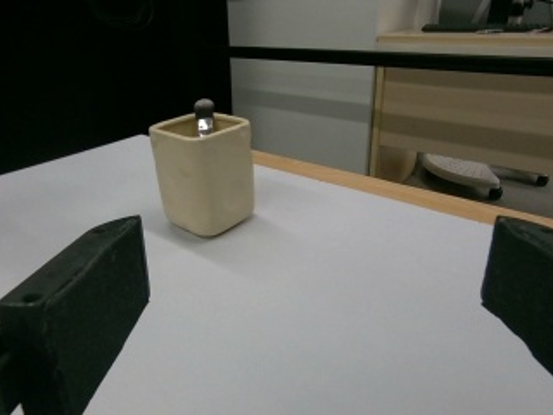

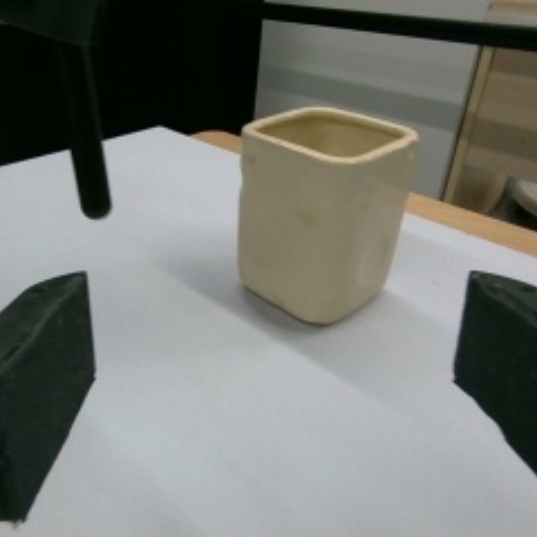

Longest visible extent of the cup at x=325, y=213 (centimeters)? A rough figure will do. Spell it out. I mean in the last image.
thirteen centimetres
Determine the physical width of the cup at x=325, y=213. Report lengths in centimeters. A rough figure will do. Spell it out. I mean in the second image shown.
nine centimetres
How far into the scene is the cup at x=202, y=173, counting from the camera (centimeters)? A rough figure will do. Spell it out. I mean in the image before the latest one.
thirty-four centimetres
